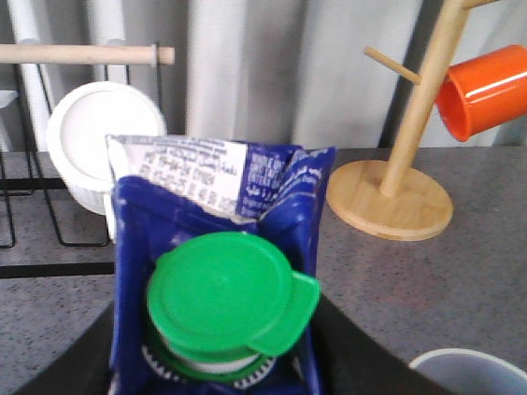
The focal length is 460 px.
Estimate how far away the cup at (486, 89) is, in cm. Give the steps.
Actual span ≈ 6.2 cm
Edge pixels: (474, 59), (500, 123)
Apparent span = sqrt((500 - 474)^2 + (123 - 59)^2) = 69 px
Distance = focal length * actual span / apparent span = 460 * 6.2 / 69 = 41.3 cm
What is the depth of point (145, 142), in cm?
10.5
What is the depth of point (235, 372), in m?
0.087
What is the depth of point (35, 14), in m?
0.443
